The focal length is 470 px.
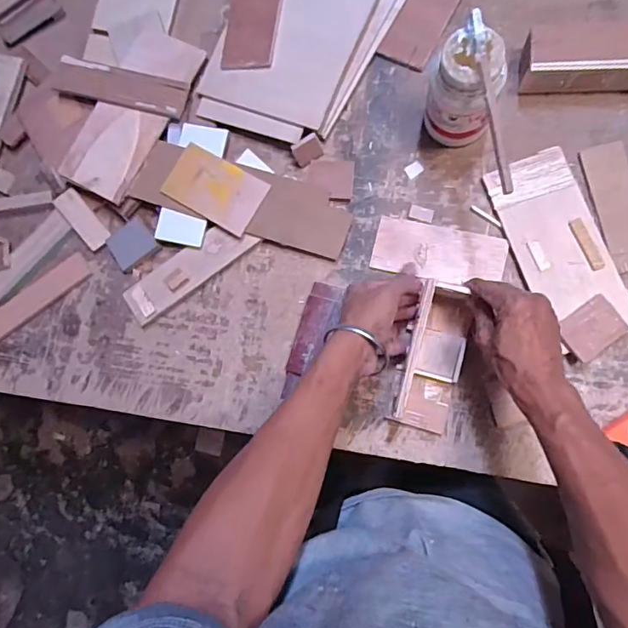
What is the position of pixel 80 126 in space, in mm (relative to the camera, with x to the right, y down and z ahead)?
(-332, -267, 672)

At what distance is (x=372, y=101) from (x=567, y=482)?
0.502m

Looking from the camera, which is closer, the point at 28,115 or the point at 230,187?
the point at 230,187

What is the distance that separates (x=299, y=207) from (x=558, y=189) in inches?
12.58

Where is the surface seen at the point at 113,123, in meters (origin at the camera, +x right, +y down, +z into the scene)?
(-0.270, -0.257, 0.639)

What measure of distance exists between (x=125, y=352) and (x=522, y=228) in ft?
1.758

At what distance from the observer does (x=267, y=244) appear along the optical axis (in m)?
0.631

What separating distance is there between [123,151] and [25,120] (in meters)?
0.185

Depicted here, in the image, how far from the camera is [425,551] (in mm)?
434

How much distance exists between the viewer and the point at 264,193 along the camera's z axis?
62.2 centimetres

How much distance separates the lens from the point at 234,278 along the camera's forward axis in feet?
2.071

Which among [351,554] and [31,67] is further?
[31,67]

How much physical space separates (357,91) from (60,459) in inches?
54.68

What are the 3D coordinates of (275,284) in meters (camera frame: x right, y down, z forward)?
(-0.051, -0.039, 0.625)

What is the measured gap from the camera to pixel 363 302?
0.470 meters

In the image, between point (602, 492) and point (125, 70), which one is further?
point (125, 70)

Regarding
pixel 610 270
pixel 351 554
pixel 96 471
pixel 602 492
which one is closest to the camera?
pixel 602 492

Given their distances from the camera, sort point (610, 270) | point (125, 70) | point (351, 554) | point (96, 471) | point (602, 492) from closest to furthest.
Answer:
point (602, 492) → point (351, 554) → point (610, 270) → point (125, 70) → point (96, 471)

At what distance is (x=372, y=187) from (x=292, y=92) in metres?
0.166

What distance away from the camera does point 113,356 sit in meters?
0.649

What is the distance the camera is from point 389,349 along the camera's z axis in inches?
22.00

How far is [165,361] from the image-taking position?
2.091 feet

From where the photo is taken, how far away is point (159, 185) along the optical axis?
62.8 centimetres
